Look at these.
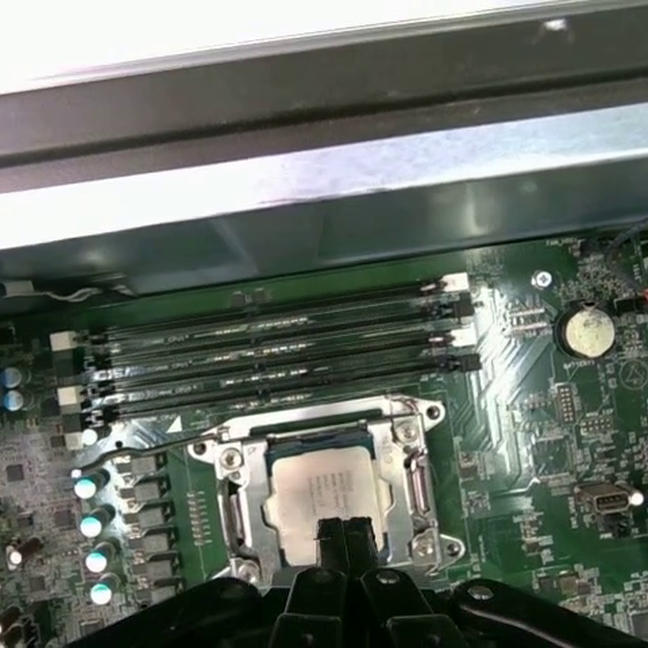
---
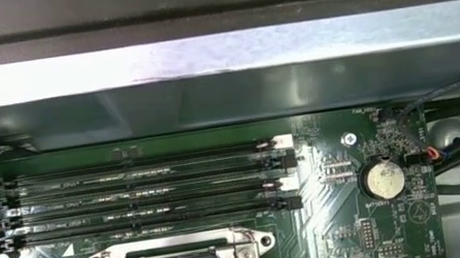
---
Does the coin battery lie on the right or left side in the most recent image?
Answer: Right.
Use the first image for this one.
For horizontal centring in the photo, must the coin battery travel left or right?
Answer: Left.
